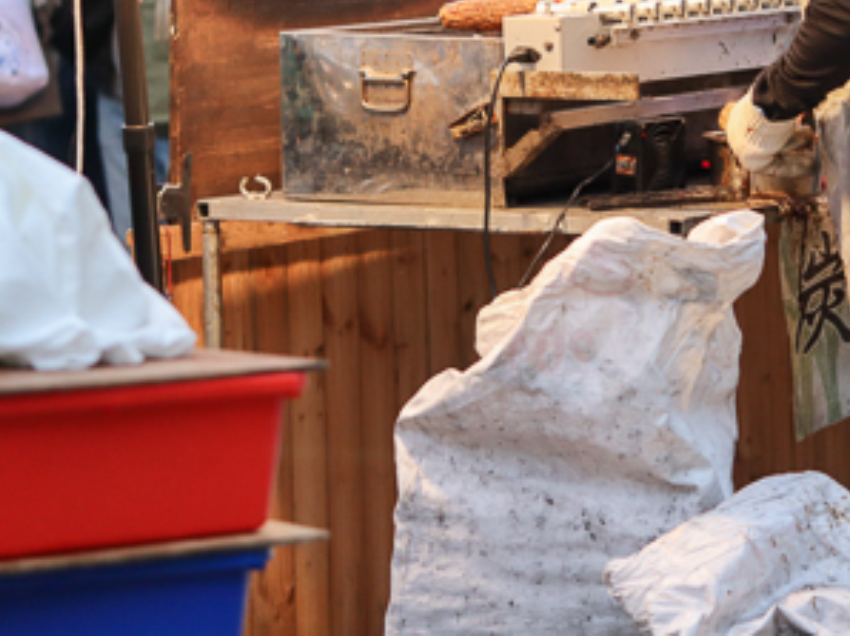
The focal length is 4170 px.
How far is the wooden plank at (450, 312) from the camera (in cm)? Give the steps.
Edges: (452, 231), (457, 367)
Real size ≈ 26.8 cm
Apparent size = sqrt((457 - 452)^2 + (367 - 231)^2) = 136 px
Distance from the camera = focal length * real size / apparent size = 4170 * 26.8 / 136 = 821.7 cm
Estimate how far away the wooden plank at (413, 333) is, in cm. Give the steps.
Edges: (394, 231), (397, 413)
Real size ≈ 35.3 cm
Apparent size = sqrt((397 - 394)^2 + (413 - 231)^2) = 182 px
Distance from the camera = focal length * real size / apparent size = 4170 * 35.3 / 182 = 808.8 cm
